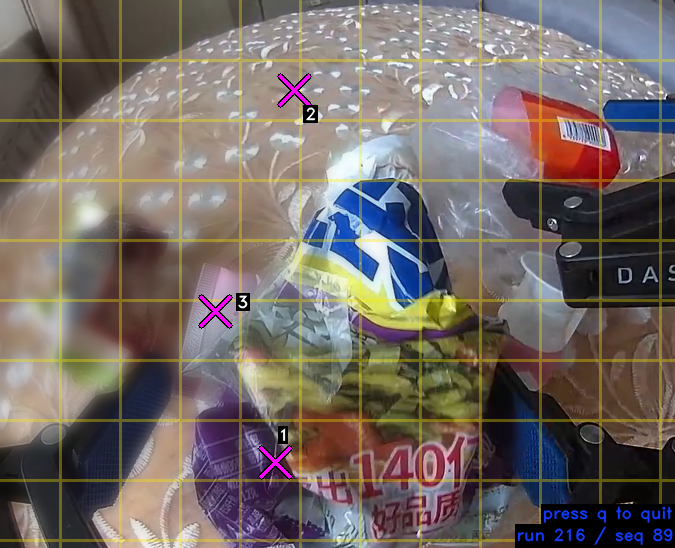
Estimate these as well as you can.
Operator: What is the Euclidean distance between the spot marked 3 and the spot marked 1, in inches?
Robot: The spot marked 3 and the spot marked 1 sit about 2.6 in from each other.
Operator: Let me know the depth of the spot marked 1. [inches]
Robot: The camera sees the spot marked 1 at a depth of 3.0 in.
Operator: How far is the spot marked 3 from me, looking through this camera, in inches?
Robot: The photo places the spot marked 3 at a depth of 5.0 in.
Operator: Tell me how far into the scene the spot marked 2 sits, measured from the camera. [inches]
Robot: Along the camera's viewing axis, the spot marked 2 is 11.0 in out.
